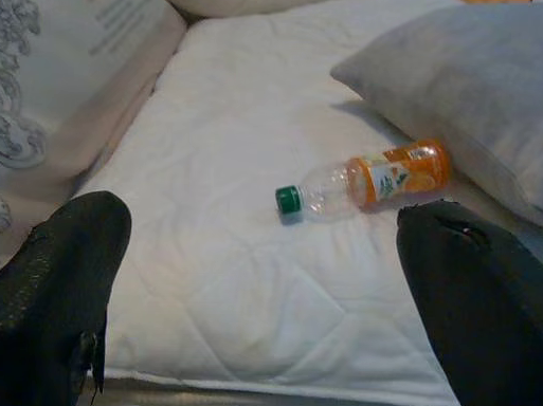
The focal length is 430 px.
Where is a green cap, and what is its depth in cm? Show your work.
Location: (288, 198)
Endpoints: (285, 187), (291, 213)
Span in pixels = √((291 − 285)² + (213 − 187)²) = 27 px
Actual span ≈ 2.8 cm
Distance = focal length × actual span / span in pixels = 430 × 2.8 / 27 = 44.6 cm
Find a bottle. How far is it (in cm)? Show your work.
Location: (332, 190)
Endpoints: (279, 207), (448, 158)
Span in pixels = √((448 − 279)² + (207 − 158)²) = 176 px
Actual span ≈ 17.9 cm
Distance = focal length × actual span / span in pixels = 430 × 17.9 / 176 = 43.7 cm
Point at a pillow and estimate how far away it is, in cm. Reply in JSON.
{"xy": [467, 76], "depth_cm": 40.9}
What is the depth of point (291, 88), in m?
0.746
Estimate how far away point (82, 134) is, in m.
0.653
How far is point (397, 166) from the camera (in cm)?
44.7
